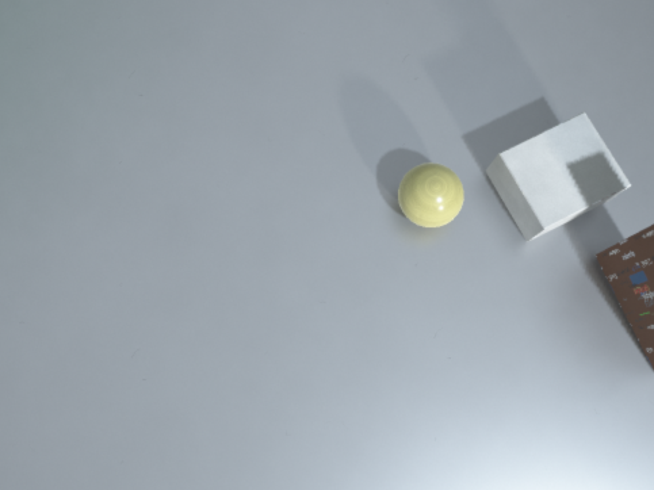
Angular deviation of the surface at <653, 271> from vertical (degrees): 0 degrees
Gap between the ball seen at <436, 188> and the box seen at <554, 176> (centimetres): 2.7 centimetres
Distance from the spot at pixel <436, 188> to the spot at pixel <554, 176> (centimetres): 7.7 centimetres
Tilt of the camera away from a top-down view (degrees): 12 degrees
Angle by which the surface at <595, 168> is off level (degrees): 0 degrees
